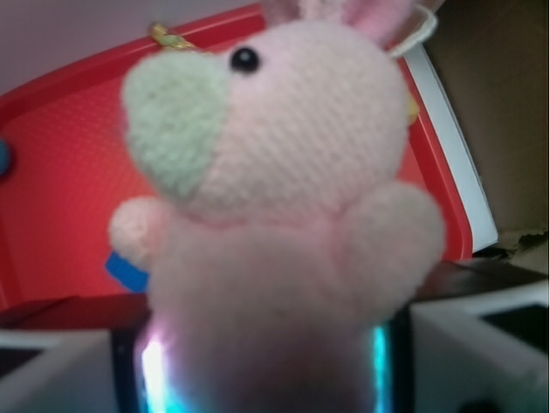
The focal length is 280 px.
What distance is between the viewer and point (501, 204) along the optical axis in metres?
0.247

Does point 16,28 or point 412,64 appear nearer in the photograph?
point 16,28

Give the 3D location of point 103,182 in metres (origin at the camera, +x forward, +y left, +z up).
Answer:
(0.241, 0.137, 0.024)

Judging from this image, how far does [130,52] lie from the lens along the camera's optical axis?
238 millimetres

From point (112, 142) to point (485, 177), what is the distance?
0.346 meters

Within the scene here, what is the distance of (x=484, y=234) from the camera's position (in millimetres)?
258

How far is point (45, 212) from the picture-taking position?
23.7 centimetres

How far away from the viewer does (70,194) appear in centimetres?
23.9

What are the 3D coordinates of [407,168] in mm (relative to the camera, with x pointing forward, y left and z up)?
(258, -136, 39)

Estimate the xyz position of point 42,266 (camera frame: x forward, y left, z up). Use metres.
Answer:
(0.234, 0.190, -0.048)

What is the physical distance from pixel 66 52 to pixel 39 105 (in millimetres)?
53

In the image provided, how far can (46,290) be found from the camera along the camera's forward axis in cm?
23.3

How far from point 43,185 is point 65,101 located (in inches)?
3.03

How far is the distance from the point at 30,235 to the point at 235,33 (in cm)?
25.7

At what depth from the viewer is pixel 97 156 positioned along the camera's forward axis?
242 millimetres

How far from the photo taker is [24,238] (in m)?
0.234

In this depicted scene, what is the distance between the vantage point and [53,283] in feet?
0.767

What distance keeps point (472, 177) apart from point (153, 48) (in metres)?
0.319

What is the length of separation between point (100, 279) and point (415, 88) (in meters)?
0.334
